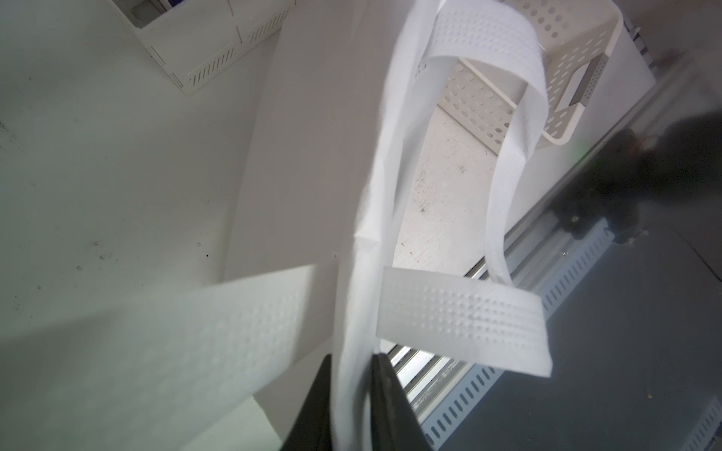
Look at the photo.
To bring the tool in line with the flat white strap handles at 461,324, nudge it right.
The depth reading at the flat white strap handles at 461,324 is 78mm.
